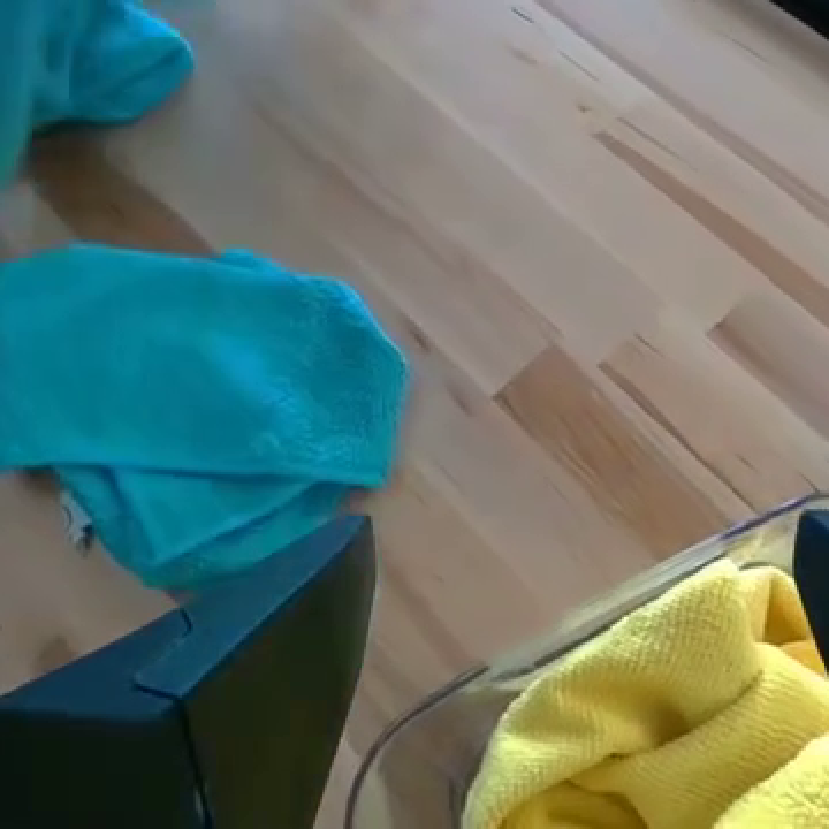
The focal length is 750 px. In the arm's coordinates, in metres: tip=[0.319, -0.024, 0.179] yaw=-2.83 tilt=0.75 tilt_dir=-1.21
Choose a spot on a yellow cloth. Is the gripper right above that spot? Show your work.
Yellow cloth: pixel (678, 733)
Where the gripper would land: (574, 657)
Offset right in the picture ≈ 0.024 m
Offset up in the picture ≈ -0.027 m
Picture right, in the arm's axes = (cos(yaw), sin(yaw)) = (cos(-2.83), sin(-2.83)) = (-0.952, -0.307)
Picture up, in the arm's axes = (-sin(yaw), cos(yaw)) = (0.307, -0.952)
Move = offset right · picture right + offset up · picture up = 0.024 · (-0.952, -0.307) + (-0.027) · (0.307, -0.952) = (-0.031, 0.018) m
Goal = tip + move = (0.319, -0.024) + (-0.031, 0.018) = (0.288, -0.006) m
Length of the move = √((-0.031)² + 0.018²) = 0.036 m
Lined up (within 0.02 m)? 0.036 ≥ 0.02, so no
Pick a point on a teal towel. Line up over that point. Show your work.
Teal towel: pixel (192, 381)
Where the gripper would land: (574, 657)
Offset right in the picture ≈ -0.153 m
Offset up in the picture ≈ 0.104 m
Picture right, in the arm's axes = (cos(yaw), sin(yaw)) = (cos(-2.83), sin(-2.83)) = (-0.952, -0.307)
Picture up, in the arm's axes = (-sin(yaw), cos(yaw)) = (0.307, -0.952)
Move = offset right · picture right + offset up · picture up = -0.153 · (-0.952, -0.307) + 0.104 · (0.307, -0.952) = (0.178, -0.052) m
Goal = tip + move = (0.319, -0.024) + (0.178, -0.052) = (0.497, -0.076) m
Length of the move = √(0.178² + (-0.052)²) = 0.185 m
Lined up to begin with (within 0.02 m)? 0.185 ≥ 0.02, so no
